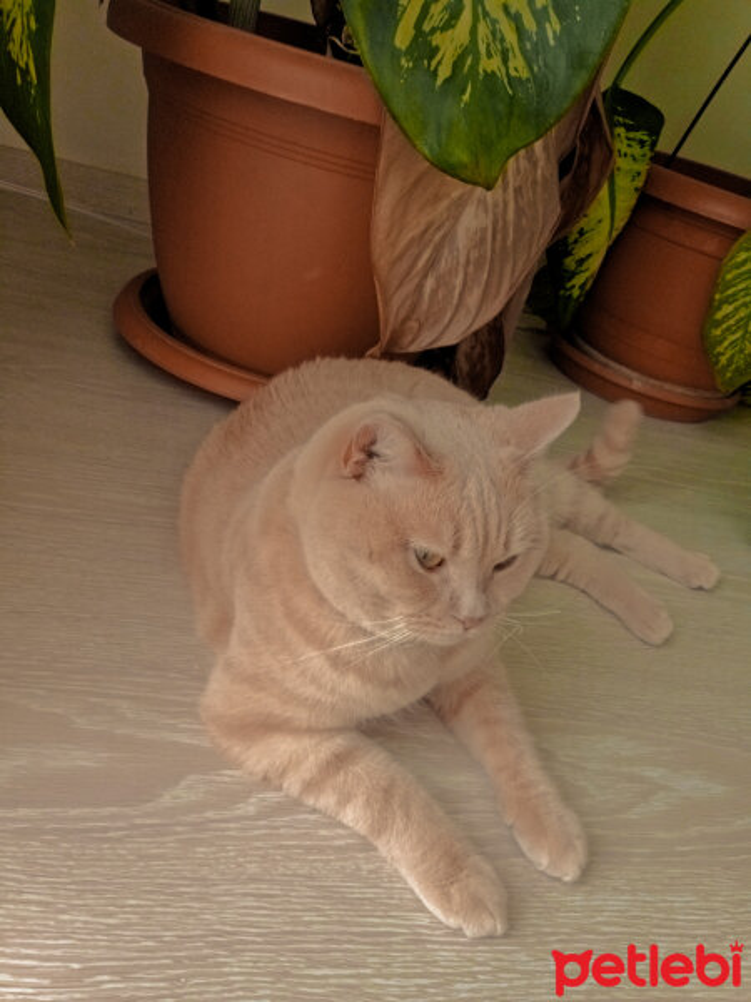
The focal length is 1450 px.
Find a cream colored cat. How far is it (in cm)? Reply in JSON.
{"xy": [401, 600], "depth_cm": 89.8}
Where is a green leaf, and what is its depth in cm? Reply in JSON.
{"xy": [608, 201], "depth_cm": 140.8}
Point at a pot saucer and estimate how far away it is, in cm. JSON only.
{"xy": [636, 384], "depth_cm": 153.7}
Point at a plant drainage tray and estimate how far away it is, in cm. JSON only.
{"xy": [174, 346], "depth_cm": 129.7}
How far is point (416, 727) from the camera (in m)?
1.027
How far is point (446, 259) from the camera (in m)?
1.130
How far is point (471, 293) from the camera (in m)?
1.153
